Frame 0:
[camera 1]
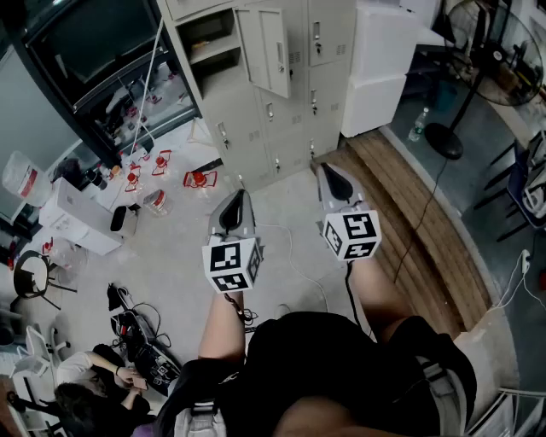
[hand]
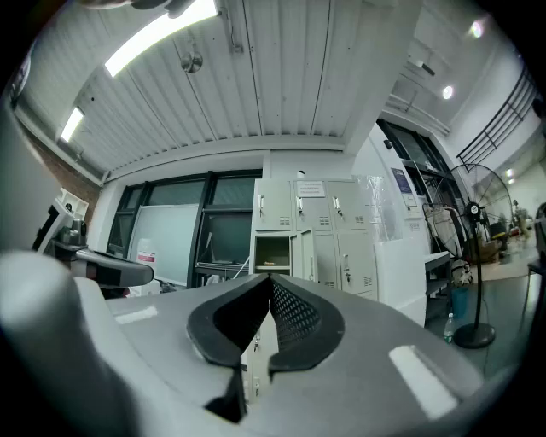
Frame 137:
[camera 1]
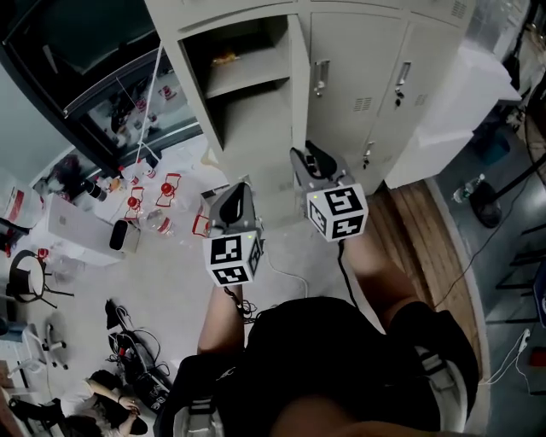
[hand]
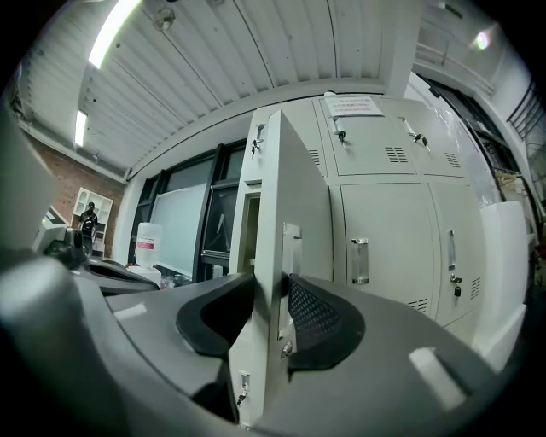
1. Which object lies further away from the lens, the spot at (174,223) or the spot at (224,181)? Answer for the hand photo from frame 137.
The spot at (174,223).
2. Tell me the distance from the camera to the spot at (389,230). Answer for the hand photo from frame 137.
0.26 metres.
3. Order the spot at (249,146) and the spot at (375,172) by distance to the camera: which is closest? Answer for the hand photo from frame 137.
The spot at (375,172).
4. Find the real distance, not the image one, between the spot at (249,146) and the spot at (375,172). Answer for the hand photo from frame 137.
0.45 metres.
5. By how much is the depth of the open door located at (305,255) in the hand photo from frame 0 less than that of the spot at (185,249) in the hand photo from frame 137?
0.80 metres.
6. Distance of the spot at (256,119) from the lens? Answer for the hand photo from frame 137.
0.51 metres.
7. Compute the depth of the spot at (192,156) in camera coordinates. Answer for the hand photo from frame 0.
1.75 metres.
